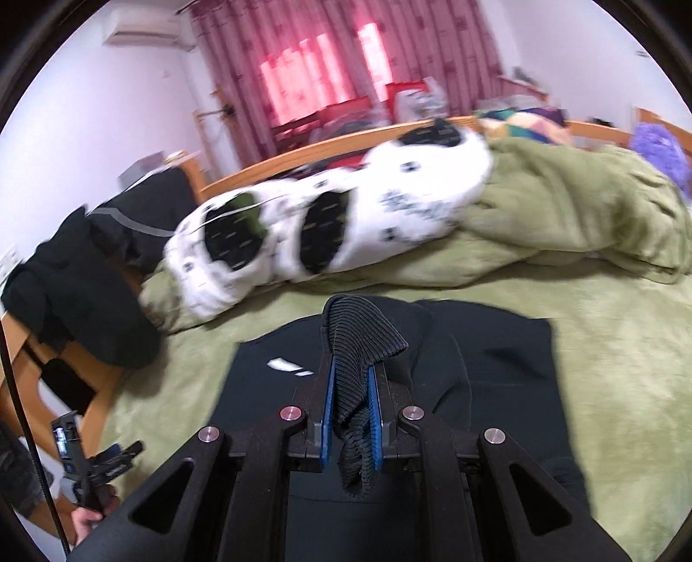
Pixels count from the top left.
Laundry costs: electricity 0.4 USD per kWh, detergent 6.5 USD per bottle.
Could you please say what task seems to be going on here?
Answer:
Someone seems to be using handheld grippers to handle or fold a dark garment.
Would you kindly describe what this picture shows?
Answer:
A black two-jawed gripper with blue inner pads is in front of a dark garment spread on a bed, with bundled blankets behind it, curtains at the window and another handheld device at the lower left.
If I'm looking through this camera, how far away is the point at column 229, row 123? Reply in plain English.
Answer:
The point at column 229, row 123 lies at roughly 183.5 centimetres from the camera.
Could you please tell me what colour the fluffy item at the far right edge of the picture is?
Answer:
The fluffy item at the far right edge is purple.
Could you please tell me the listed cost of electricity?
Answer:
0.4 USD per kWh.
